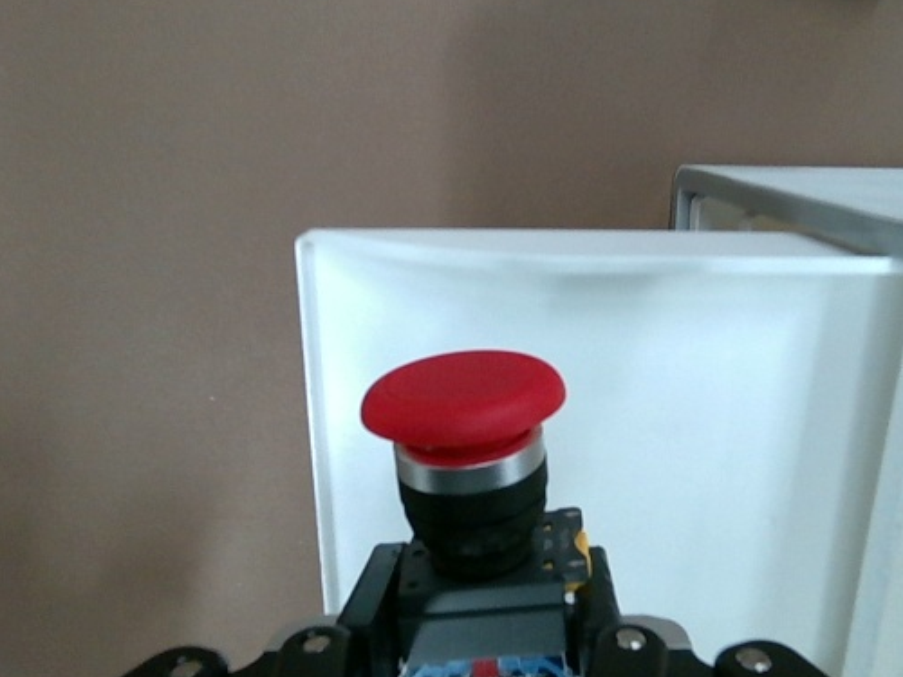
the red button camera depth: 12.8 cm
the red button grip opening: 3.8 cm
